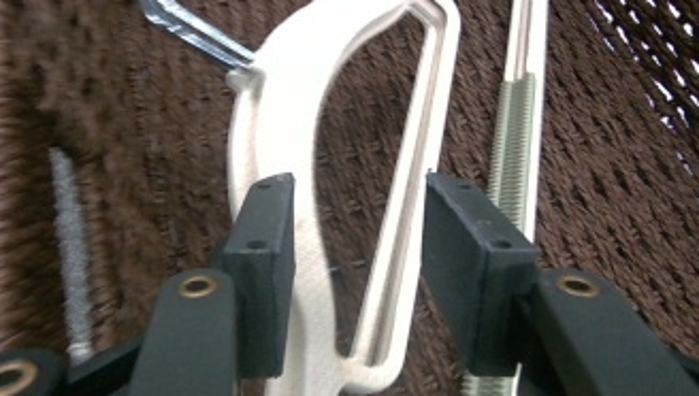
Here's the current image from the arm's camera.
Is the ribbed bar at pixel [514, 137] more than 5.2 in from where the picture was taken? Yep.
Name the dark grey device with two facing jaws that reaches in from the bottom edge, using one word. Gripper
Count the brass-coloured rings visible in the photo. Three rings
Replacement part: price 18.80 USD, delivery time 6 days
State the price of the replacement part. The replacement part costs 18.80 USD.
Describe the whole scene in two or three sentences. A dark two-jawed gripper reaches over a brown, coarsely textured fabric. Between its jaws is a white piece with a curved side and a straight grooved side. A pale green ribbed strip lies on the right, with a grey strip on the left and a shiny metallic piece near the top left.
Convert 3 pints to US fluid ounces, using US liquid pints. 48 US fluid ounces
